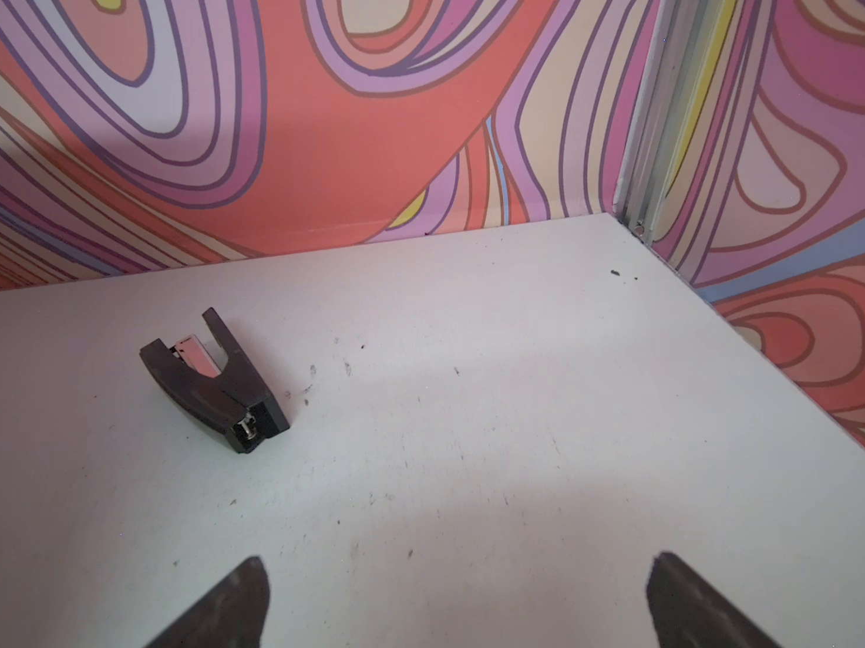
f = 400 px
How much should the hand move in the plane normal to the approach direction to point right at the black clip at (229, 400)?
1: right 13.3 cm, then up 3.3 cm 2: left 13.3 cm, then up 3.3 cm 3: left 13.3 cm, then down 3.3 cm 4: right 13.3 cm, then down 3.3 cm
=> 3
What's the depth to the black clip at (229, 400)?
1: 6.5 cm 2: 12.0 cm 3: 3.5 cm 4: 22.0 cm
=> 4
